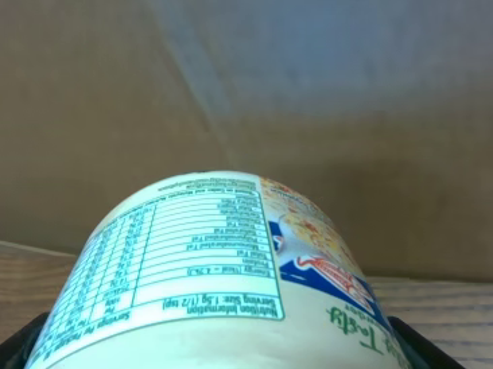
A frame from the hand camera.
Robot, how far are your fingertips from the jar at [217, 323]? The gap is 0.038 m.
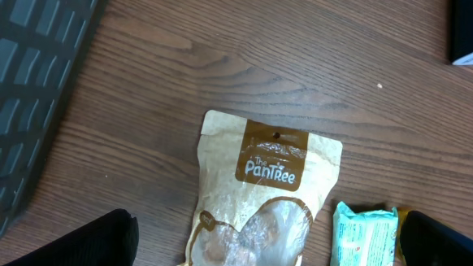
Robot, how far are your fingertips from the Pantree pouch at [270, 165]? The gap is 0.175 m.
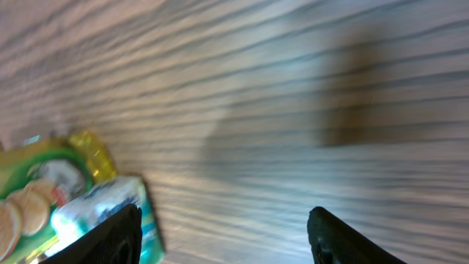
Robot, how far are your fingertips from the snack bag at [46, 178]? The gap is 0.119 m.
